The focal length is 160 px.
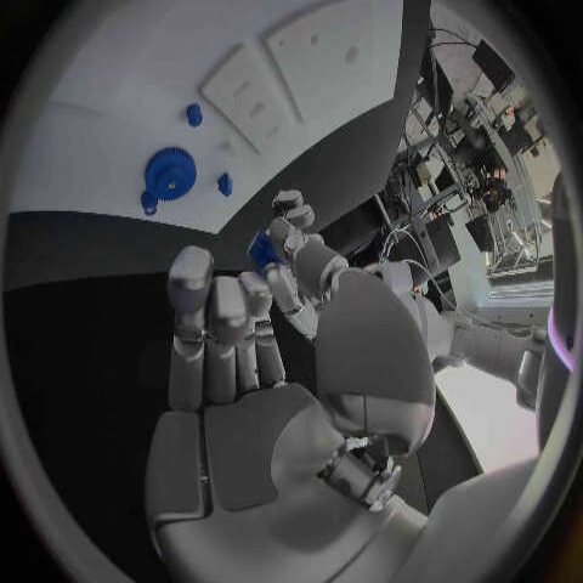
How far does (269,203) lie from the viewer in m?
0.327

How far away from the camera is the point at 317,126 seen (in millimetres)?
190

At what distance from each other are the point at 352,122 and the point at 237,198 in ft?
0.725

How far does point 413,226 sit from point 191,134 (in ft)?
4.392

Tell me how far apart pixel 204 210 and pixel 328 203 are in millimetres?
361

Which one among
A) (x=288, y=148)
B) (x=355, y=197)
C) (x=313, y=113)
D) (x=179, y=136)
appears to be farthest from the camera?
(x=355, y=197)

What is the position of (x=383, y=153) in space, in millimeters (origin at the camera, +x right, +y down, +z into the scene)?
(237, -271, 309)

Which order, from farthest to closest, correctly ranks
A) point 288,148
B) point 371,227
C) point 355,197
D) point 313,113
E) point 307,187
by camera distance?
point 371,227 → point 355,197 → point 307,187 → point 288,148 → point 313,113

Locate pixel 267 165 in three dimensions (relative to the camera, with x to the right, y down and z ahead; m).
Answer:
(-0.029, -0.155, 0.226)

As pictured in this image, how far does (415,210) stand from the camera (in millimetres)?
909

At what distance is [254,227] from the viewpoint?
1.284 feet

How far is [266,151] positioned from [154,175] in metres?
0.144

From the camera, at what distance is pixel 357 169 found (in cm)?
34.2

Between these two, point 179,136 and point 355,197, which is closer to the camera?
point 179,136

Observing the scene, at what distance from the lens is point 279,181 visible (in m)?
0.277

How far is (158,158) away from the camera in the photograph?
116 mm

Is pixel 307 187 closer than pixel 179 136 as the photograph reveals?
No

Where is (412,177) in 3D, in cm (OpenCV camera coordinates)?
(100.9, -72.7, 96.9)

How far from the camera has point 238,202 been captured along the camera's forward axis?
271 mm

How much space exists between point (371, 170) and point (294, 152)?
278 millimetres

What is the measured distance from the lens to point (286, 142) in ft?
0.644

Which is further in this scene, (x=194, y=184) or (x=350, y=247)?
(x=350, y=247)

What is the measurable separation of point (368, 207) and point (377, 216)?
0.325 ft
